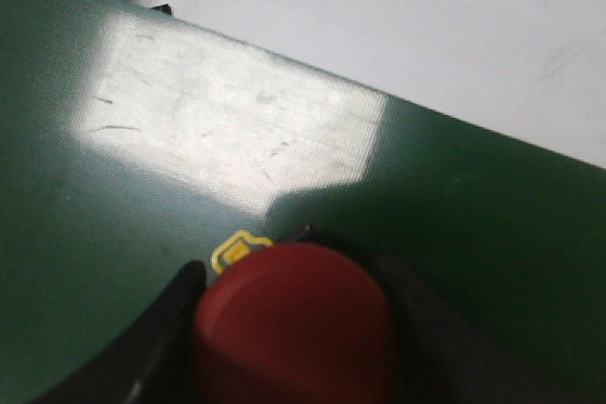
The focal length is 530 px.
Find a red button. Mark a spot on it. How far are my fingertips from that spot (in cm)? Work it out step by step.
Where the fingertips would meet: at (299, 300), depth ~ 11.7 cm
Red button: at (294, 337), depth ~ 8.7 cm
Forward = object depth - fingertip depth = 8.7 - 11.7 = -3.0 cm
Right of the fingertips ~ -0.1 cm
Down from the fingertips ~ -0.2 cm
Straight-line distance = sqrt(forward**2 + right**2 + down**2) = sqrt((-3.0)**2 + (-0.1)**2 + (-0.2)**2) = 3.0 cm
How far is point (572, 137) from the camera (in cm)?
24.0
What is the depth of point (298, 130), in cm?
17.7
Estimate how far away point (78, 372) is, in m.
0.07
